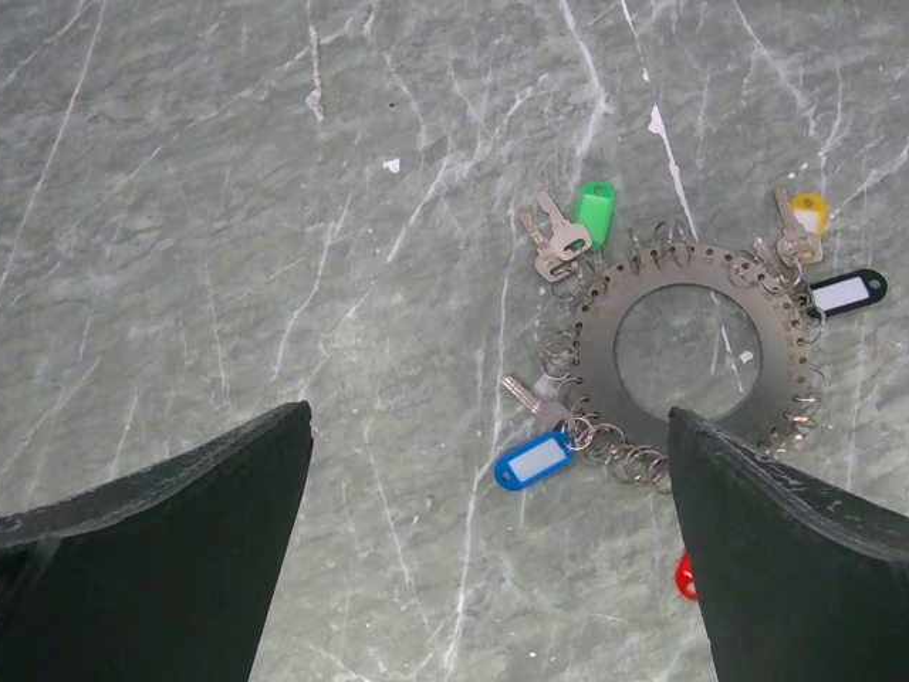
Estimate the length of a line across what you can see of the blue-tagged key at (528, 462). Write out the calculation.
Real size ≈ 5.0 cm
Edge pixels: (495, 479), (571, 441)
Size in the image = √((571 − 495)² + (479 − 441)²) = 85 px
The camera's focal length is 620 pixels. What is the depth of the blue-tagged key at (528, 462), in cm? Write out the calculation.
Depth = focal length × real size / size in the image = 620 × 5.0 / 85 = 36.5 cm
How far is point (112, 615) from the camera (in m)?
0.075
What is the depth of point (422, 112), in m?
0.422
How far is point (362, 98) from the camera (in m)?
0.430
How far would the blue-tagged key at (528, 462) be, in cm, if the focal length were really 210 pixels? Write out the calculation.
Depth = focal length × real size / size in the image = 210 × 5.0 / 85 = 12.4 cm
